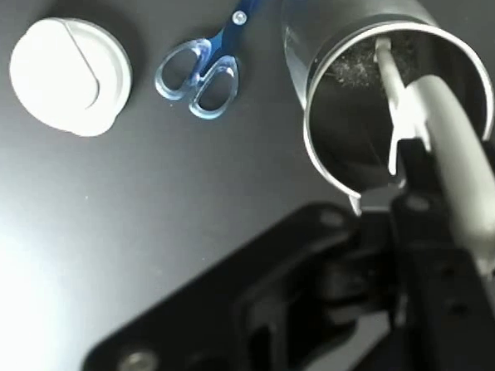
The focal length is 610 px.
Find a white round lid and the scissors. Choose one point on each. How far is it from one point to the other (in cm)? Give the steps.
White round lid: at (71, 70), depth ≈ 45.8 cm
Scissors: at (214, 50), depth ≈ 47.7 cm
Offset across the image ≈ 10.6 cm
Depth offset = 47.7 - 45.8 = 1.9 cm
Distance = √(offset across the image² + depth offset²) = √(10.6² + 1.9²) = 10.8 cm
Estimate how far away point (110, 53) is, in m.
0.462
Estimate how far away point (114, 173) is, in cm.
51.0
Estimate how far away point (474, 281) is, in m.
0.096
